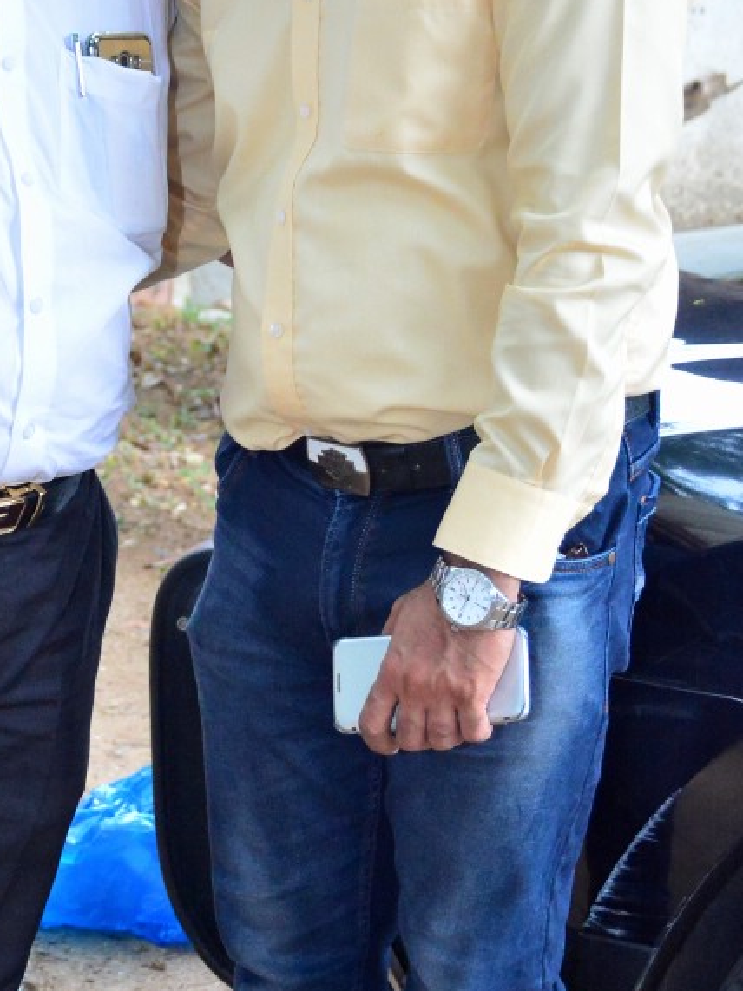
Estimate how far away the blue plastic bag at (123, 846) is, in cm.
418.8
